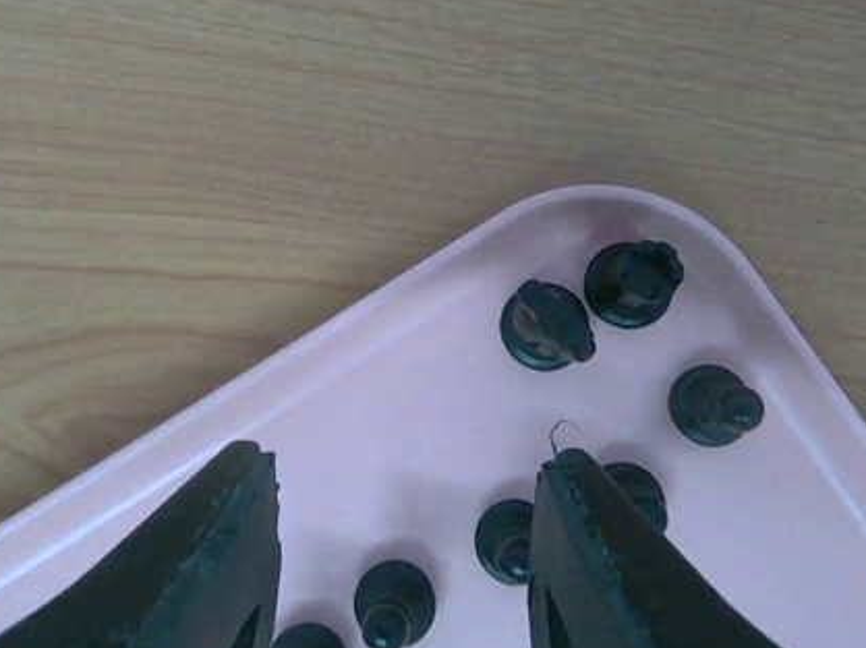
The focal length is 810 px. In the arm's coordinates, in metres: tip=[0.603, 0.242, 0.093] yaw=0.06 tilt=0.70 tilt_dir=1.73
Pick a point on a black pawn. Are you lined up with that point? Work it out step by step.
Black pawn: pixel (717, 408)
Going straight down, the gripper lands at: (442, 459)
Offset right in the image: about 0.051 m
Offset up in the image: about 0.010 m
Image right, in the arm's axes = (cos(yaw), sin(yaw)) = (cos(0.06), sin(0.06)) = (0.998, 0.060)
Image up, in the arm's axes = (-sin(yaw), cos(yaw)) = (-0.060, 0.998)
Move = offset right * image right + offset up * image up = 0.051 * (0.998, 0.060) + 0.010 * (-0.060, 0.998) = (0.050, 0.013) m
Goal = tip + move = (0.603, 0.242) + (0.050, 0.013) = (0.653, 0.255) m
Distance to move = sqrt(0.050^2 + 0.013^2) = 0.052 m
Lined up (within 0.02 m)? 0.052 >= 0.02, so no
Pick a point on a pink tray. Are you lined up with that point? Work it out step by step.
Pink tray: pixel (398, 419)
Going straight down, the gripper lands at: (442, 459)
Offset right in the image: about -0.009 m
Offset up in the image: about 0.009 m
Image right, in the arm's axes = (cos(yaw), sin(yaw)) = (cos(0.06), sin(0.06)) = (0.998, 0.060)
Image up, in the arm's axes = (-sin(yaw), cos(yaw)) = (-0.060, 0.998)
Move = offset right * image right + offset up * image up = -0.009 * (0.998, 0.060) + 0.009 * (-0.060, 0.998) = (-0.010, 0.008) m
Goal = tip + move = (0.603, 0.242) + (-0.010, 0.008) = (0.593, 0.250) m
Distance to move = sqrt((-0.010)^2 + 0.008^2) = 0.013 m
Lined up (within 0.02 m)? 0.013 < 0.02, so yes
